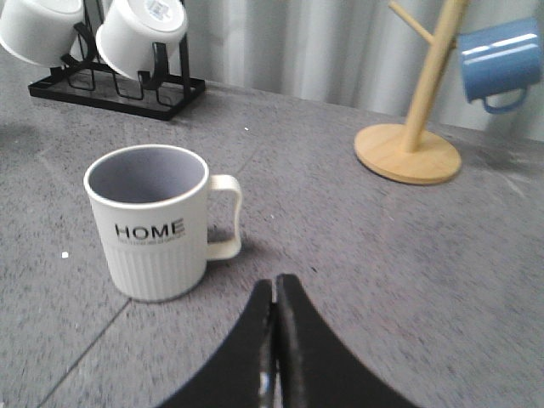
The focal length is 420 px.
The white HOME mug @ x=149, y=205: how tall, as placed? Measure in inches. Its top is 3.8 inches up.
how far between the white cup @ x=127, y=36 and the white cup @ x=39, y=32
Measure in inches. They're about 5.2 inches apart.
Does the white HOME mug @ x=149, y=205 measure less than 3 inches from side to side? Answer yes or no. no
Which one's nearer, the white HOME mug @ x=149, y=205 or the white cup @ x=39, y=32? Looks like the white HOME mug.
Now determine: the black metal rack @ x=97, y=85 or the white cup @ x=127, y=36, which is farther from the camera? It would be the black metal rack.
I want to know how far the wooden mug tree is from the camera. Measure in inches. 19.9 inches, roughly.
